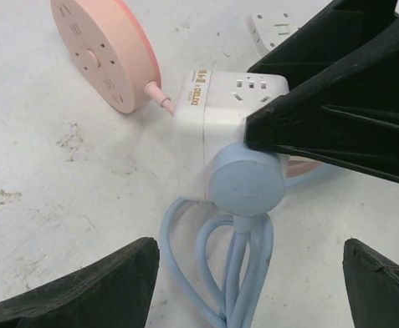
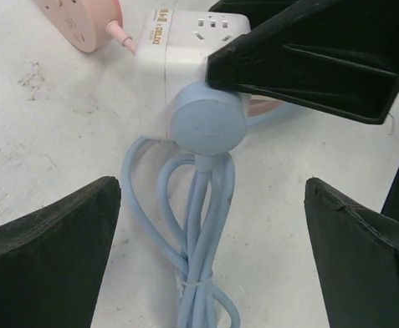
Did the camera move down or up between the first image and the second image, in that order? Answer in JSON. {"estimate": "down"}
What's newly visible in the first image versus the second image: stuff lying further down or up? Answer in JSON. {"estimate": "up"}
